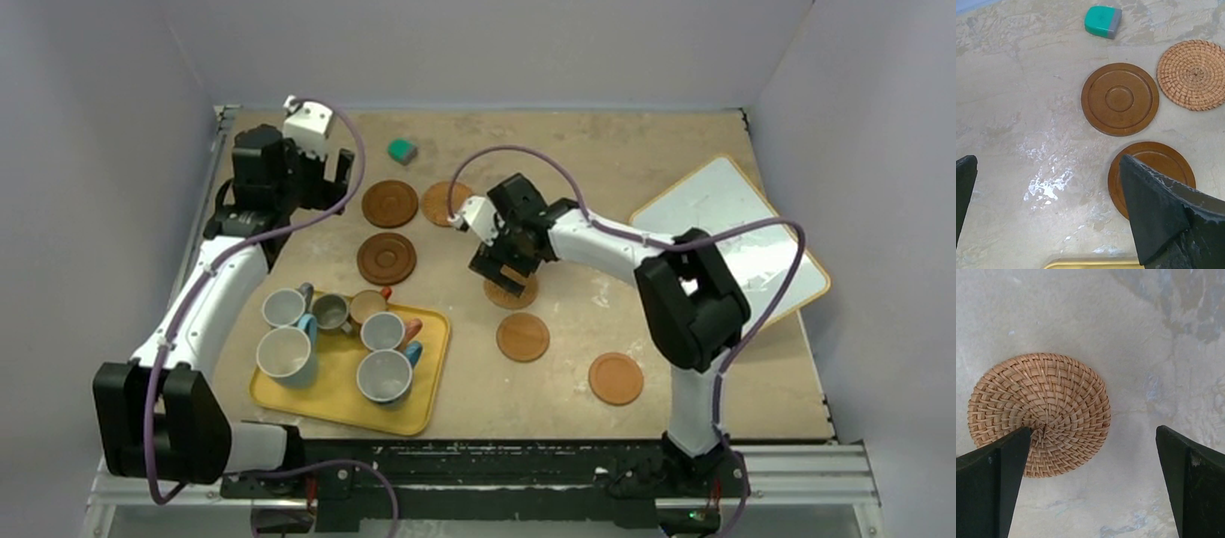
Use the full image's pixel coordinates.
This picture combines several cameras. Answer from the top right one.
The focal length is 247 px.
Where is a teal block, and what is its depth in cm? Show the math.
Pixel: (1102, 20)
Endpoints: (1085, 16), (1118, 25)
Size in pixels = √((1118 − 1085)² + (25 − 16)²) = 34 px
True size ≈ 5.5 cm
Depth = focal length × true size ÷ size in pixels = 247 × 5.5 ÷ 34 = 40.0 cm
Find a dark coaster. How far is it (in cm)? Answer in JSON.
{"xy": [1121, 99], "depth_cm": 35.7}
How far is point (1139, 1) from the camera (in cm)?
39.9
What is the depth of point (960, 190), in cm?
12.2
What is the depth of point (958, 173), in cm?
11.9
